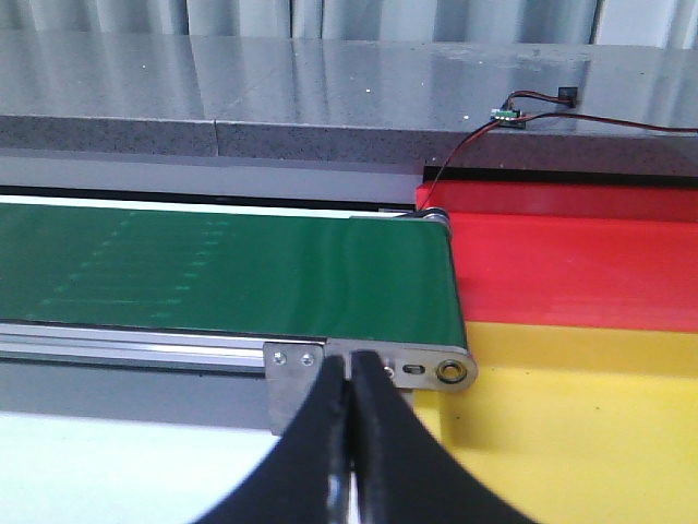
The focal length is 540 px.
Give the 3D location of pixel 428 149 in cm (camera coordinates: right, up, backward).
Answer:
(8.4, 10.2, -54.8)

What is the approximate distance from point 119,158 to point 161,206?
3.02 inches

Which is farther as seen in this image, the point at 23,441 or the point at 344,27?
the point at 344,27

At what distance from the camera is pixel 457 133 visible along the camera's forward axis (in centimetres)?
53.5

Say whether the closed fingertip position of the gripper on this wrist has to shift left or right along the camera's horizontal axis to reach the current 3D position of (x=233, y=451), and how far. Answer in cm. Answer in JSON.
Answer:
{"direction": "left", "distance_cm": 6.7}

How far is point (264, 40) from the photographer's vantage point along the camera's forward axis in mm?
1019

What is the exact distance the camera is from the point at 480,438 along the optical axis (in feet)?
1.036

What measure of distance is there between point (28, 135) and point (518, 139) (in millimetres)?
521

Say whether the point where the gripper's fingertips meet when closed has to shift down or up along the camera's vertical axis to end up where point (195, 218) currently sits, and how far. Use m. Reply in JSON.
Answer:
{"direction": "up", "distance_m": 0.056}

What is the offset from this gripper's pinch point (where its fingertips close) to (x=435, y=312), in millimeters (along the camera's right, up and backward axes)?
(49, -5, -194)

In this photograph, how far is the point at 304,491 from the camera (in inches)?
2.61

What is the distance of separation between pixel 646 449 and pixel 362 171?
37.2 centimetres

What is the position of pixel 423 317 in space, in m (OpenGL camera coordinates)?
(0.045, -0.039, -0.306)

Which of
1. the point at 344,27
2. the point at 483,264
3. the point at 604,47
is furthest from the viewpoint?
the point at 344,27

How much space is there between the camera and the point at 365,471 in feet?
0.265

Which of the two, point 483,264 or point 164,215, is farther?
point 483,264

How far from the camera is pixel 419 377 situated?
288mm

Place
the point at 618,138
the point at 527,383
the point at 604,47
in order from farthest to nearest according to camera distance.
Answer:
1. the point at 604,47
2. the point at 618,138
3. the point at 527,383

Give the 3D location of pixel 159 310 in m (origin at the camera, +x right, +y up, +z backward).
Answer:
(-0.108, -0.035, -0.313)

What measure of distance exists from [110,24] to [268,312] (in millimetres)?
1065

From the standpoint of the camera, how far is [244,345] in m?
0.295

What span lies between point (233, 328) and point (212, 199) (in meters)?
0.354

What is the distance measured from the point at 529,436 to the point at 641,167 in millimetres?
343

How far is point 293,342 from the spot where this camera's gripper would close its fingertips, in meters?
0.178

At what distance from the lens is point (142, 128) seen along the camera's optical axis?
571 mm

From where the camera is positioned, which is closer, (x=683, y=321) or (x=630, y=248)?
(x=683, y=321)

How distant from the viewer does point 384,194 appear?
0.597 meters
